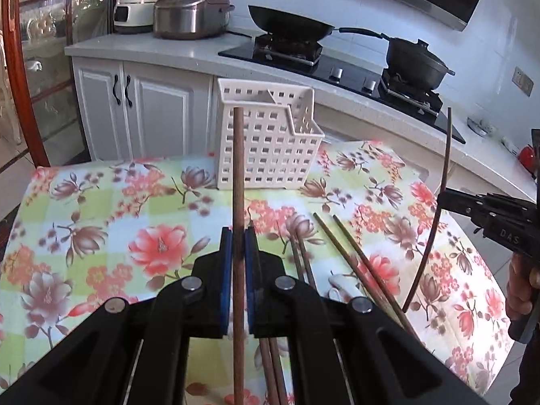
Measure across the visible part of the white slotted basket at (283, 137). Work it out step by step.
True span ≈ 15.9 cm
Edge pixels: (269, 187), (271, 82)
Apparent span = √((271 - 269)² + (187 - 82)²) = 105 px
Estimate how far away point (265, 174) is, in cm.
36.3
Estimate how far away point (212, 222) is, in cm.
32.5
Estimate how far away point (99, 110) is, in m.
0.96
